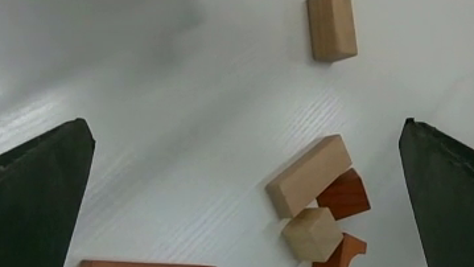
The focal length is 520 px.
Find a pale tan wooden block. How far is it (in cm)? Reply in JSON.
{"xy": [328, 160], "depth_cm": 43.8}
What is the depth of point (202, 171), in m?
0.367
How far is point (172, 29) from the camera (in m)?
0.376
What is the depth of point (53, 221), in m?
0.125
